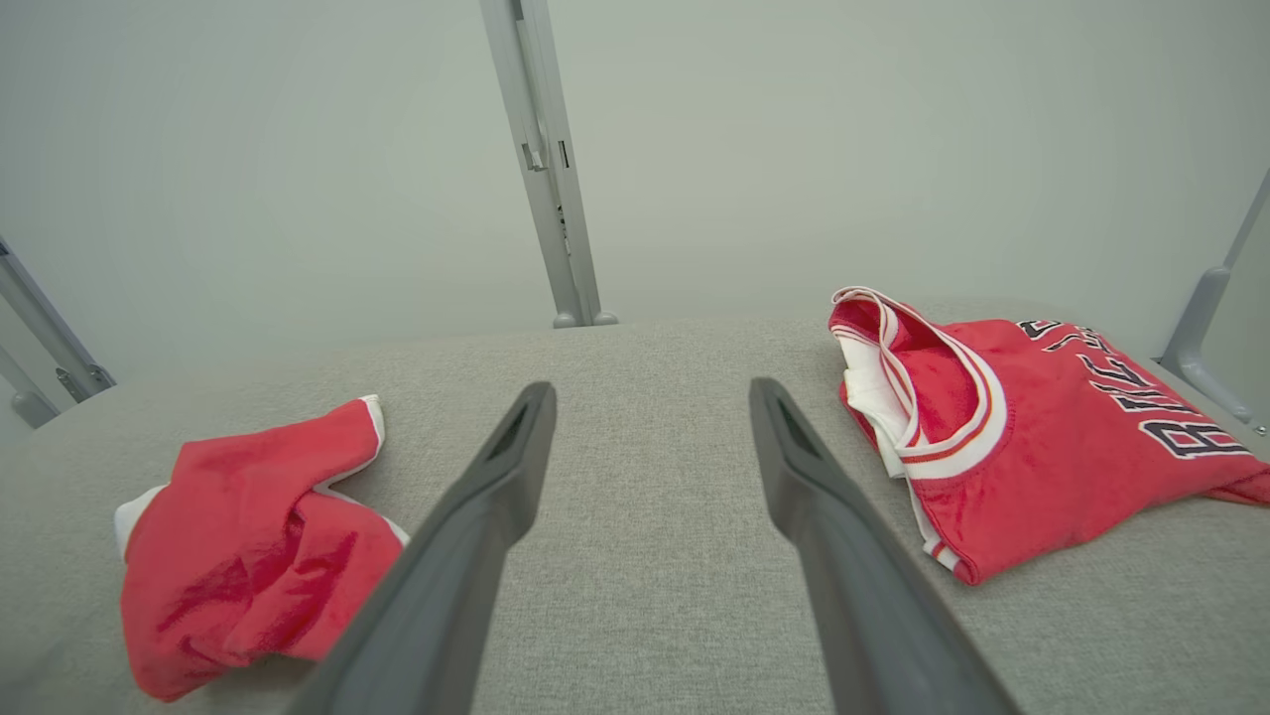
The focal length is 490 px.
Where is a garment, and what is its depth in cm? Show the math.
Pixel: (258, 554)
Endpoints: (123, 586), (385, 518)
Span in the image = sqrt((385 - 123)**2 + (586 - 518)**2) = 271 px
True span ~ 11.2 cm
Distance = focal length * true span / span in the image = 490 * 11.2 / 271 = 20.3 cm
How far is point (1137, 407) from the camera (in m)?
0.261
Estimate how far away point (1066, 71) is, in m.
0.561
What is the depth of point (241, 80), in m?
0.653
